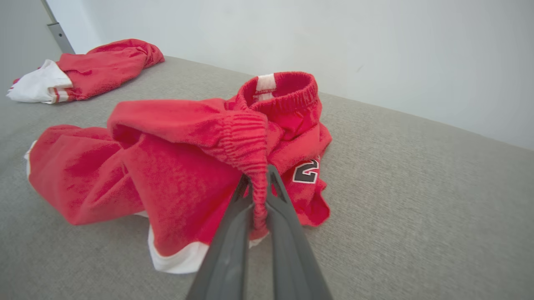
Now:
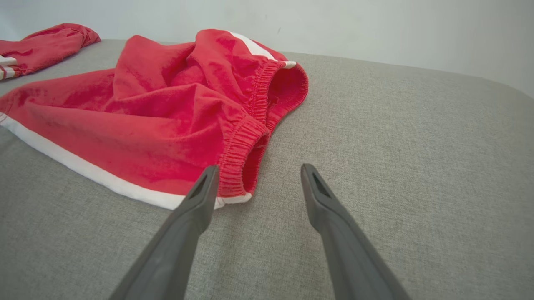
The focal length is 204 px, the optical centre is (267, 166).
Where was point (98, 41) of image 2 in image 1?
[162, 61]
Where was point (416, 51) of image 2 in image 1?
out of view
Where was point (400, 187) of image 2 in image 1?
out of view
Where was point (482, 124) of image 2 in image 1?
out of view
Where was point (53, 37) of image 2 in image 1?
[115, 56]
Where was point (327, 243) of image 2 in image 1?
on the gripper
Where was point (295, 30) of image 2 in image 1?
[381, 69]
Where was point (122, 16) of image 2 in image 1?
[191, 32]
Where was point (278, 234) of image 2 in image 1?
out of view
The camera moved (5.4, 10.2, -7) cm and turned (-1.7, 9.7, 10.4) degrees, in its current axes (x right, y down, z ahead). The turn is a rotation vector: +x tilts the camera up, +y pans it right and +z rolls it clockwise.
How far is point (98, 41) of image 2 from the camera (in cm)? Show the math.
Match in image 1: (162, 61)
Lens distortion: too large to triangulate
Estimated depth ≈ 45.9 cm
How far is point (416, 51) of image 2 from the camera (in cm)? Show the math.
Match in image 1: out of view, so can't triangulate
Estimated depth ≈ 48.6 cm
